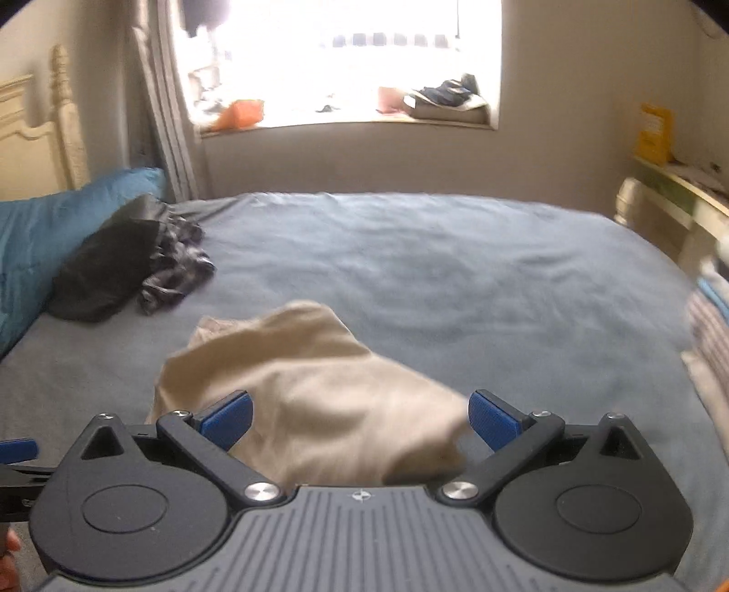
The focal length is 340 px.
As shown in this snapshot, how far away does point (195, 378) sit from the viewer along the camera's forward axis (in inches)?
11.30

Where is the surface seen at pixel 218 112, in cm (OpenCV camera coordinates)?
(-77.0, -107.5, 148.7)

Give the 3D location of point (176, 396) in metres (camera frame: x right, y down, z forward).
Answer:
(-0.166, 0.074, 0.268)

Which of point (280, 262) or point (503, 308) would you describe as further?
point (280, 262)

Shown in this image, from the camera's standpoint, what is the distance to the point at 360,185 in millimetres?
1477

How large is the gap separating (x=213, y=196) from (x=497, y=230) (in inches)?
55.32

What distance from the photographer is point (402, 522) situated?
0.050 metres

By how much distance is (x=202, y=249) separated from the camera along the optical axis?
2.065 feet

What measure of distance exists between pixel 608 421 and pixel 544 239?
64.2 cm

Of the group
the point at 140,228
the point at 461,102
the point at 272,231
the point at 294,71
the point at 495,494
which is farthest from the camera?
the point at 294,71

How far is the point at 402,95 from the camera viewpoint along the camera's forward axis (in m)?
1.426

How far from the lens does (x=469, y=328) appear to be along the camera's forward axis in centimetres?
41.3

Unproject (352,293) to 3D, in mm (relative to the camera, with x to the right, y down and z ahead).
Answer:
(-14, -29, 483)

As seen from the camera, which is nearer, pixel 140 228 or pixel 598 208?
pixel 140 228

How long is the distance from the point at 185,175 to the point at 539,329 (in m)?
1.497

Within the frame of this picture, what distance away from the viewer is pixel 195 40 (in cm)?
122.4

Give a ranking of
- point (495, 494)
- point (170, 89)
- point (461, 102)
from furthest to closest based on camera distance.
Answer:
point (461, 102) > point (170, 89) > point (495, 494)

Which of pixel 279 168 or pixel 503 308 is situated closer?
pixel 503 308

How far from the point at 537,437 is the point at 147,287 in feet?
1.974

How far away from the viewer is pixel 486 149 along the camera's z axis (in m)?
1.317

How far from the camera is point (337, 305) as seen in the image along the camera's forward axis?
1.507 feet

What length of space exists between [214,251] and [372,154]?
101.5 cm

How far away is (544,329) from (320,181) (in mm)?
1322
